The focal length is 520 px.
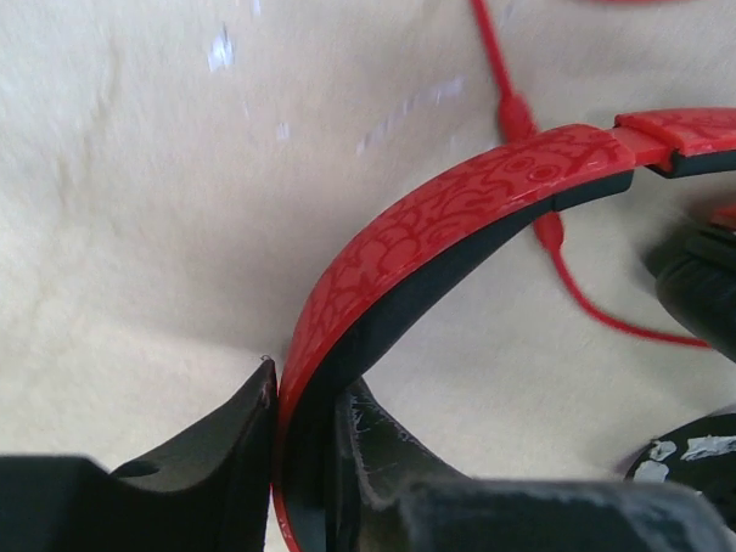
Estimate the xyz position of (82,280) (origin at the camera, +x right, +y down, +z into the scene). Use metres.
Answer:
(-0.079, 0.001, 0.139)

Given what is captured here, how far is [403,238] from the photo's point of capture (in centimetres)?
10.6

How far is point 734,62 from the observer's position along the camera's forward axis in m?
0.136

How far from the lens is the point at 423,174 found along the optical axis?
138mm

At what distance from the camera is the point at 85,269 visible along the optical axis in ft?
0.451

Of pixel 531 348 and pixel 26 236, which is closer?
pixel 26 236

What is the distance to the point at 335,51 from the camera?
4.78 inches

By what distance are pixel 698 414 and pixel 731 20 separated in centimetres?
13.2

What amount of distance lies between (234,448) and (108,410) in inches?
3.85

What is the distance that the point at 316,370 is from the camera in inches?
4.24

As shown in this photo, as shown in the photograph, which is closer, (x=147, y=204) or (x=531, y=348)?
(x=147, y=204)

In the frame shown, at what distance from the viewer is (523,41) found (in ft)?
0.415

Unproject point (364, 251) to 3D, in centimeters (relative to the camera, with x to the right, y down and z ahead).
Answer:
(-0.1, -0.5, 11.2)

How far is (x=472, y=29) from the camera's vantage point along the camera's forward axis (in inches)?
4.86

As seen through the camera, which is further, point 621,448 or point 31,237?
point 621,448

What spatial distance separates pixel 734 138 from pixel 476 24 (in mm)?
59

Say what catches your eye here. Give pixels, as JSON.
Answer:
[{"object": "thin red cord", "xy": [516, 110]}]

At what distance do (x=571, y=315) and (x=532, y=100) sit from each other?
6.9 cm
